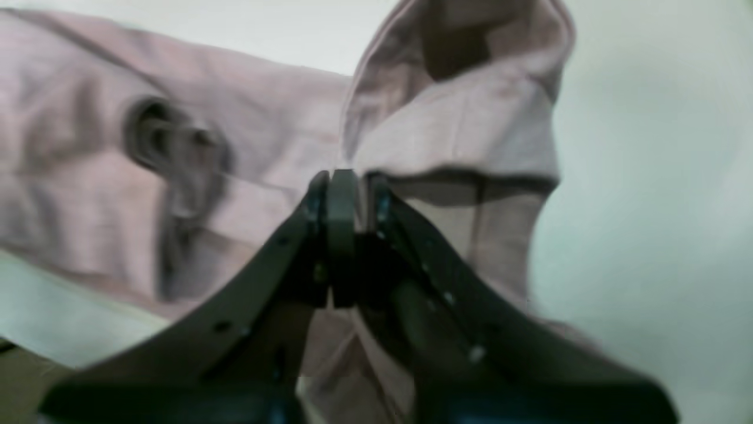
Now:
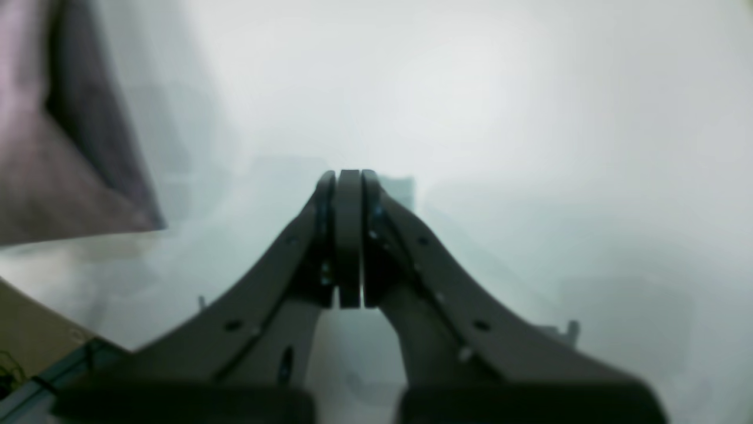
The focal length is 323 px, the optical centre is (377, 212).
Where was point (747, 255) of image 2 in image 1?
[574, 219]
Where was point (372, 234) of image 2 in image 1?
on the gripper
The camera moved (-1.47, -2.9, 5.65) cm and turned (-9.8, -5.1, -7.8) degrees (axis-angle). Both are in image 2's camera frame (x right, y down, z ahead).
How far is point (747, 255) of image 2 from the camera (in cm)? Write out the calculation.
Same point in image 1: (574, 219)
Lens distortion: too large to triangulate
Depth by eye ≈ 13.2 cm
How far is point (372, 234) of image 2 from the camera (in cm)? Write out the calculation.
Same point in image 1: it moves with the camera, so can't triangulate
Depth by eye ≈ 8.9 cm
